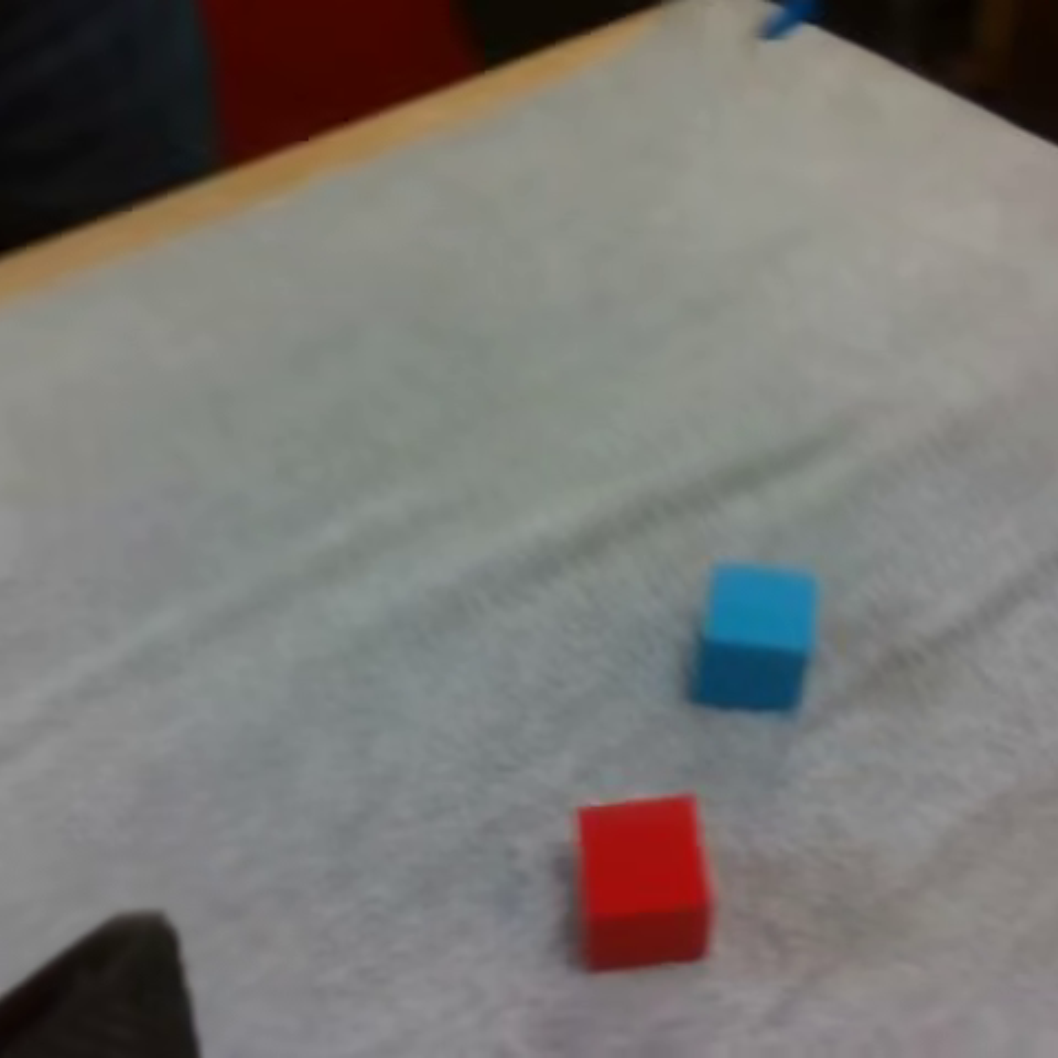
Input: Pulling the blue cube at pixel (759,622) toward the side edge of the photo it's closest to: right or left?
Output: Right.
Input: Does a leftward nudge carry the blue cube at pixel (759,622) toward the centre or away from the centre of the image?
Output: Toward the centre.
